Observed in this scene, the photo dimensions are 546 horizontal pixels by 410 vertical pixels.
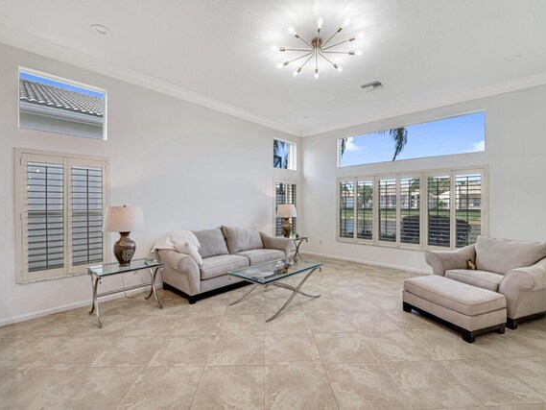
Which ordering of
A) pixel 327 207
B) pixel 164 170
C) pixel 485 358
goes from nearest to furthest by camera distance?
pixel 485 358, pixel 164 170, pixel 327 207

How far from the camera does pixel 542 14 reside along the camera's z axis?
8.37 feet

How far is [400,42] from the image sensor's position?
3006 millimetres

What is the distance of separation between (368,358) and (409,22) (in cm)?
328

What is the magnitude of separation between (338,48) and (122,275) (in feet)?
13.7

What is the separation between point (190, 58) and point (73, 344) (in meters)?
3.46

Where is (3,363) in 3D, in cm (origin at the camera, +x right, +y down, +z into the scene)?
(-225, 132, 216)

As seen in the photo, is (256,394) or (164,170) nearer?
(256,394)

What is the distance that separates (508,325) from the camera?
2.72 meters

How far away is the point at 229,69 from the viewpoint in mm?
3655

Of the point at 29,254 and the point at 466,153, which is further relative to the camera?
the point at 466,153

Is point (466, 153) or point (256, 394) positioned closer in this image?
point (256, 394)

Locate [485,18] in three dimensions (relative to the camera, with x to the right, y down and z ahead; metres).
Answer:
(2.15, -1.89, 2.61)

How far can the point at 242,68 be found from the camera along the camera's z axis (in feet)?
11.9

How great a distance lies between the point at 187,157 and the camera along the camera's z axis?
446 centimetres

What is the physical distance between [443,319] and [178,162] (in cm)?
419

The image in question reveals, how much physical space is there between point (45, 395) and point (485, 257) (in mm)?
4690

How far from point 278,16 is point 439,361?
138 inches

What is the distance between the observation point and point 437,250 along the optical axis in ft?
15.3

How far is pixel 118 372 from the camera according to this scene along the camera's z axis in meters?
2.04

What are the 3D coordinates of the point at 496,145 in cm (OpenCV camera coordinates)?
(360, -96, 415)

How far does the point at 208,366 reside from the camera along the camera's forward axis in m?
2.11

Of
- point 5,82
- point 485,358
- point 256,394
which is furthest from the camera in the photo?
point 5,82
